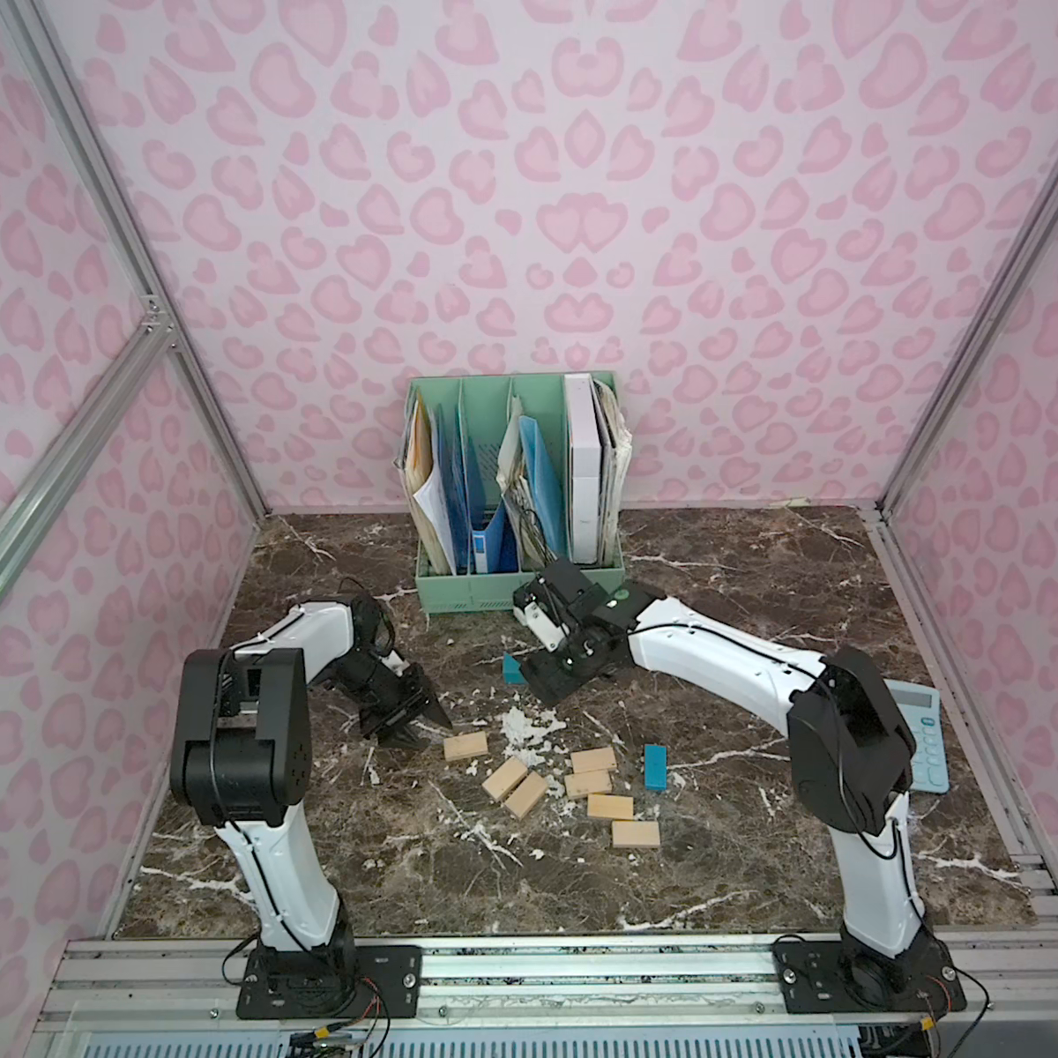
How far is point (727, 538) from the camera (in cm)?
119.2
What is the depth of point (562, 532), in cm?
108.9
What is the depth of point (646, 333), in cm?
101.6
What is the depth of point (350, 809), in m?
0.884
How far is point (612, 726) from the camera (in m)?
0.956
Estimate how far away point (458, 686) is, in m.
1.002
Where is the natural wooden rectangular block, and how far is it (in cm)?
(465, 746), 92.8 cm
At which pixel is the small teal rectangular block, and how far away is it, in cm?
(657, 756), 92.2 cm
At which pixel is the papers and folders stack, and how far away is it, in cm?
(573, 510), 105.4 cm
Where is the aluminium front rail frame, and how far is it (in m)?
(106, 984), 0.762 m
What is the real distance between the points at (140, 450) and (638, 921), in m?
0.920
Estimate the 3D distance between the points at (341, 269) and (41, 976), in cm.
94.5
